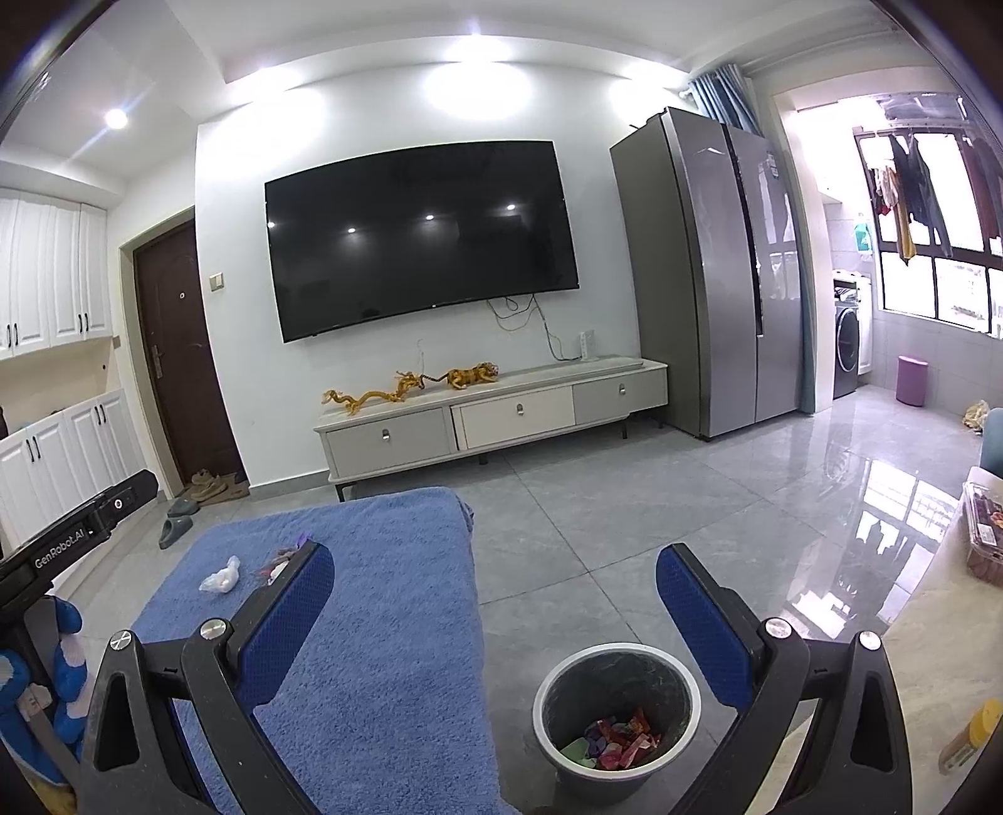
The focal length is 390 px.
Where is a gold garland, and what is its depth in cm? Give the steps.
Position in the image: (457, 377)
Opposite edges: (335, 402), (495, 365)
Apparent size = √((495 - 335)² + (402 - 365)²) = 164 px
True size ≈ 82.3 cm
Depth = focal length · true size / apparent size = 390 · 82.3 / 164 = 195.7 cm
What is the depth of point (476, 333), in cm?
198.3
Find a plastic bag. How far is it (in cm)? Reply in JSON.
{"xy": [224, 578], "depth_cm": 47.4}
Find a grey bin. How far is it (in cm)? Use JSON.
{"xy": [614, 678], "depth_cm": 54.9}
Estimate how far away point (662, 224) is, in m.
1.645
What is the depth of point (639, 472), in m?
1.662
